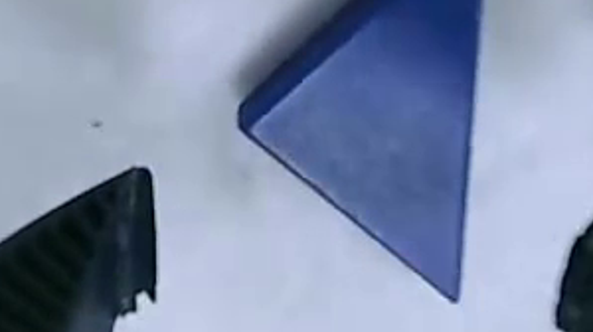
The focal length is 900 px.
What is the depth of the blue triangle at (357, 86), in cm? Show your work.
True size: about 3.6 cm
Edge pixels: (264, 79), (475, 96)
Size in the image = sqrt((475 - 264)^2 + (96 - 79)^2) = 212 px
Depth = focal length * true size / size in the image = 900 * 3.6 / 212 = 15.3 cm
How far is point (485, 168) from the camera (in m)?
0.170
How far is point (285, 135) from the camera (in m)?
0.157
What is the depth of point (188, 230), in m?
0.175
